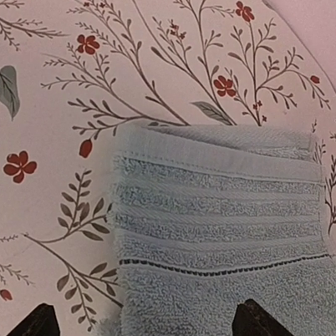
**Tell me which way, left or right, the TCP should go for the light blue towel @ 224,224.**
right

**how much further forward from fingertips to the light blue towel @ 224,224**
6.7 cm

